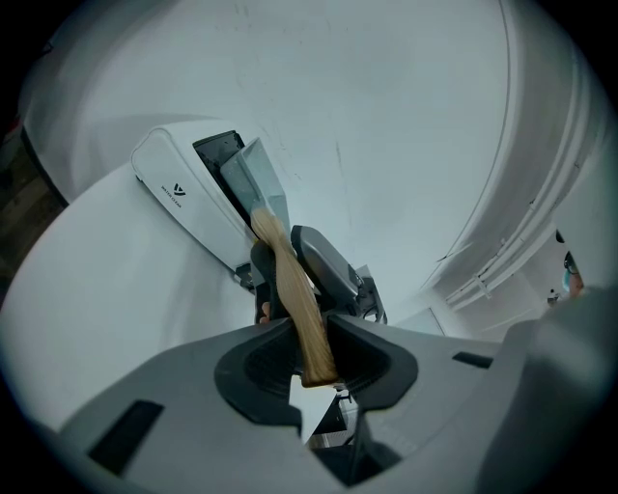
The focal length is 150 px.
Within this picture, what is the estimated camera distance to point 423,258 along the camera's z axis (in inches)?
42.89

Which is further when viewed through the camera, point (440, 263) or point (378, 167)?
point (440, 263)

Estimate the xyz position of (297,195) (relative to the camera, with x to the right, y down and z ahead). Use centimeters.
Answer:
(-3.9, -16.9, 45.7)

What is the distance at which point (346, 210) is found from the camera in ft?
1.793

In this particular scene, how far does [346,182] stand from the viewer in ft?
1.516

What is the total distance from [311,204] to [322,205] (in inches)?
1.60

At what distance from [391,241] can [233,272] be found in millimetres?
811

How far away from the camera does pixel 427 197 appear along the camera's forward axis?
591mm

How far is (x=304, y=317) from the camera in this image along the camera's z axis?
0.088m

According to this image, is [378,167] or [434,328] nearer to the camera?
[378,167]

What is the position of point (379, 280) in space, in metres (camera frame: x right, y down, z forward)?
(0.581, 0.276, 1.129)

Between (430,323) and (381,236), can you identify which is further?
(430,323)

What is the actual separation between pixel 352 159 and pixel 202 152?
0.416 m

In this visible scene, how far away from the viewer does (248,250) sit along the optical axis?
0.200m

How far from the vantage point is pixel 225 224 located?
0.163 m

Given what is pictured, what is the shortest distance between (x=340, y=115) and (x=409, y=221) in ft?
2.067

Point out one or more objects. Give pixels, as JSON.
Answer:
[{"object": "pan", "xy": [256, 178]}, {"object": "stove", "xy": [175, 188]}]

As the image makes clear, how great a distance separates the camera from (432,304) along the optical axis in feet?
6.856
